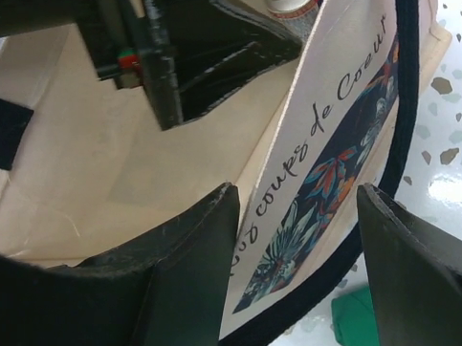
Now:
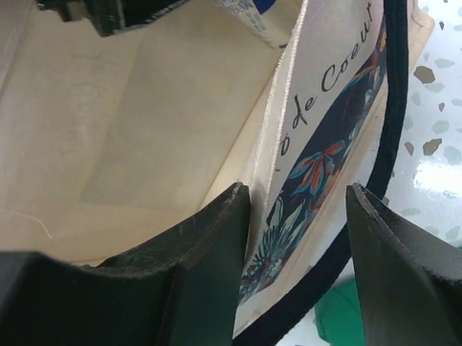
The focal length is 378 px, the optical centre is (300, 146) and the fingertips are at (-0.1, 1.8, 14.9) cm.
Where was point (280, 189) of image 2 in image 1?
[296, 193]
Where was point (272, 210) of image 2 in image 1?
[287, 213]
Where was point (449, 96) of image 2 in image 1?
out of view
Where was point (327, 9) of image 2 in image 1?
[343, 21]
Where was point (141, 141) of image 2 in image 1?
[166, 146]
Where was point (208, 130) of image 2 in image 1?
[230, 137]
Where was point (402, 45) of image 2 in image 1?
[413, 56]
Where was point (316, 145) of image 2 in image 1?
[330, 152]
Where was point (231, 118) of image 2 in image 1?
[253, 126]
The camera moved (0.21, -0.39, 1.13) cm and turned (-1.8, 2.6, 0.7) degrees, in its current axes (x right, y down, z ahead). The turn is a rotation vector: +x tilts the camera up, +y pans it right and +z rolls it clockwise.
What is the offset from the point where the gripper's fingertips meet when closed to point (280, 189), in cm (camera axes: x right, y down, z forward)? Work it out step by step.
Match in image 1: (296, 193)
Lens distortion: small
With the camera's turn undone = (296, 193) rotated by (1.8, -2.6, -0.7) degrees = (279, 181)
Parallax in y = 181 − 189 = -8 px, too small to triangulate
Depth by eye ≈ 14.7 cm
Right of the camera = (x − centre x) × depth / focal length = (280 − 300) × 14.7 / 378 = -0.8 cm
Down from the camera = (y − centre y) × depth / focal length = (189 − 146) × 14.7 / 378 = 1.7 cm
Offset = (right, down, depth) − fingertips = (-0.8, 1.7, 14.7) − (-0.1, 1.8, 14.9) = (-0.7, -0.1, -0.2) cm
Is that point where the fingertips would close? yes
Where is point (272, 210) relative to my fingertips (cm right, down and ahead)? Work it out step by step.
Match in image 1: (287, 213)
Lens distortion: small
With the camera's turn undone = (287, 213) rotated by (1.8, -2.6, -0.7) degrees = (271, 201)
Parallax in y = 201 − 210 = -9 px, too small to triangulate
Depth by eye ≈ 14.6 cm
Right of the camera = (x − centre x) × depth / focal length = (272 − 300) × 14.6 / 378 = -1.1 cm
Down from the camera = (y − centre y) × depth / focal length = (210 − 146) × 14.6 / 378 = 2.5 cm
Offset = (right, down, depth) − fingertips = (-1.1, 2.5, 14.6) − (-0.1, 1.8, 14.9) = (-1.0, 0.7, -0.3) cm
Is that point where the fingertips would close? yes
